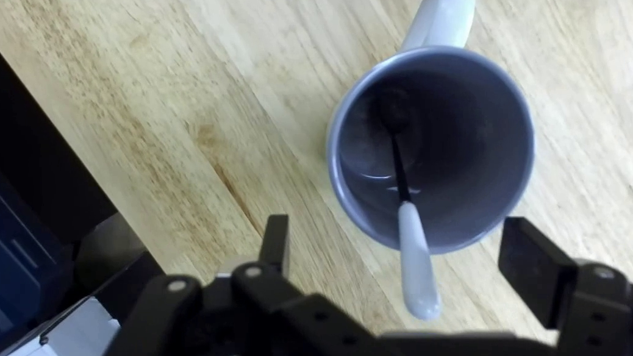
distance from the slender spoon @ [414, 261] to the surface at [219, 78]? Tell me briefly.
The distance from the slender spoon @ [414, 261] to the surface at [219, 78] is 19.3cm.
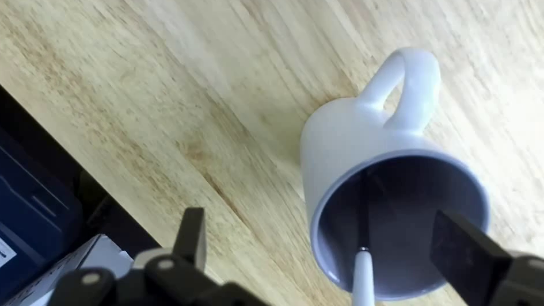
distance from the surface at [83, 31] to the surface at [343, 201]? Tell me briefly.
The distance from the surface at [83, 31] to the surface at [343, 201] is 21.2cm.
